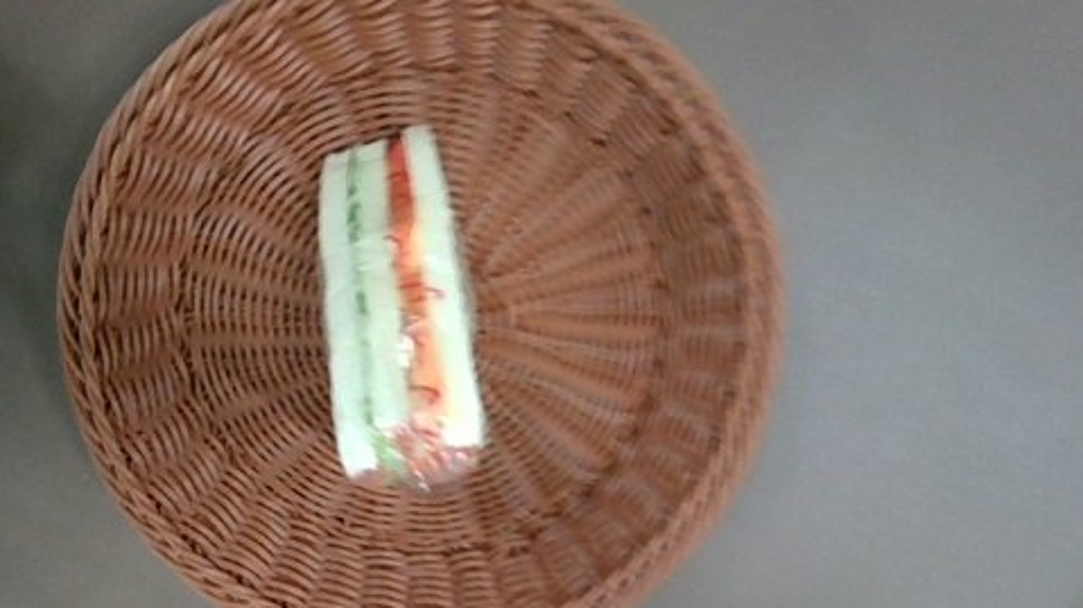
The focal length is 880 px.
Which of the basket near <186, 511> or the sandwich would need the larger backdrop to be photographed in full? the basket
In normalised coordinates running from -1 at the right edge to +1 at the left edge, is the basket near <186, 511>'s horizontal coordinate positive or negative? positive
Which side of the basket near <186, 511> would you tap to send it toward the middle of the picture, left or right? left
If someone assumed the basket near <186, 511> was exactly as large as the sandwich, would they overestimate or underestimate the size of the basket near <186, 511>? underestimate
